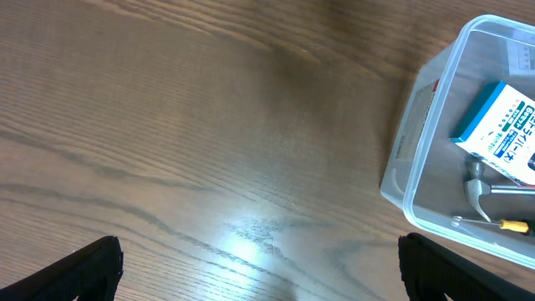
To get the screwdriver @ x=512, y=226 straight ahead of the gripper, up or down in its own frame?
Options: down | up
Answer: down
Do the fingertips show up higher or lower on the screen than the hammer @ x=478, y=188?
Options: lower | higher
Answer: lower
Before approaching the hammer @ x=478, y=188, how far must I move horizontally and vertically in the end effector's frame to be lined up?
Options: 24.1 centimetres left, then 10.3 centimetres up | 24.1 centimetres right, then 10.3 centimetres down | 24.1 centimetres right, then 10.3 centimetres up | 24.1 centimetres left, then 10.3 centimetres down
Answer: 24.1 centimetres right, then 10.3 centimetres down
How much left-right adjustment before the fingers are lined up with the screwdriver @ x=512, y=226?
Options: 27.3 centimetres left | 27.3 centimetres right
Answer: 27.3 centimetres right
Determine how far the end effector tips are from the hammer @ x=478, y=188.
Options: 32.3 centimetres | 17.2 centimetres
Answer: 32.3 centimetres
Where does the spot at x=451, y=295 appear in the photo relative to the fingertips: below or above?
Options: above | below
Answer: below
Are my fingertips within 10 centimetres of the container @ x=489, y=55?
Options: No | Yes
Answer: No
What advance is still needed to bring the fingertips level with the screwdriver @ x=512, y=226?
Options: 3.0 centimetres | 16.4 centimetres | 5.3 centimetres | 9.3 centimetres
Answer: 16.4 centimetres
